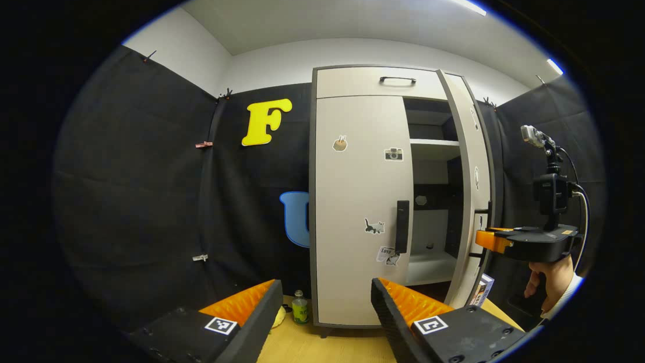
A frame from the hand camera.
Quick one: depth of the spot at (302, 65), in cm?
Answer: 111.4 centimetres
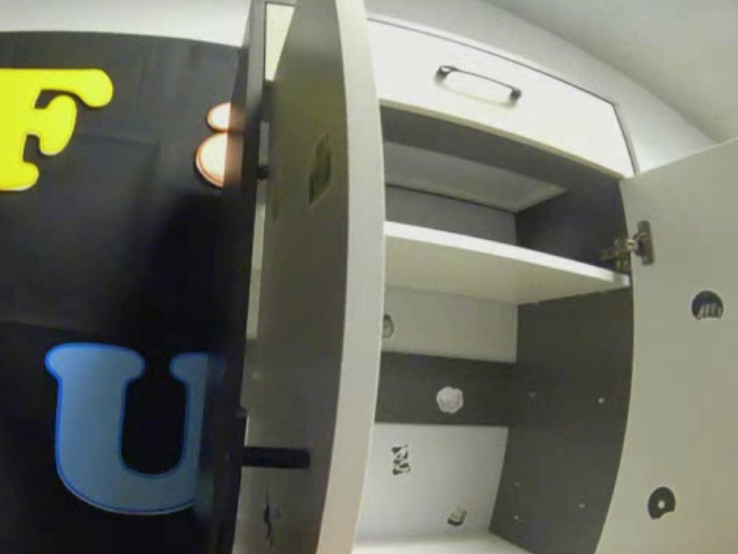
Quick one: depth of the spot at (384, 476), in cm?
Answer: 41.2 centimetres
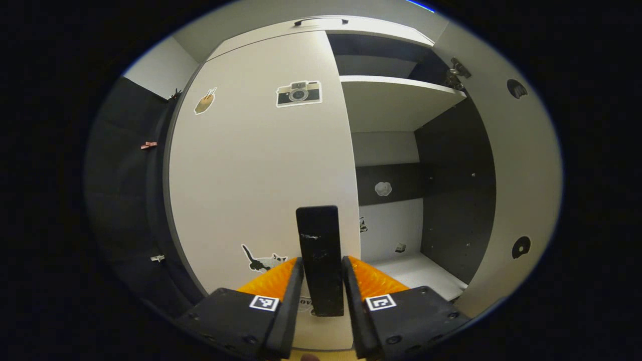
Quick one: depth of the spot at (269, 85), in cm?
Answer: 15.4 centimetres
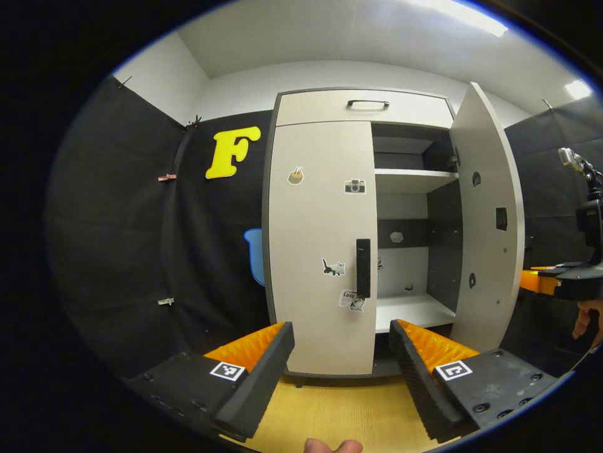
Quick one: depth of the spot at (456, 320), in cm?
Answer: 38.3 centimetres
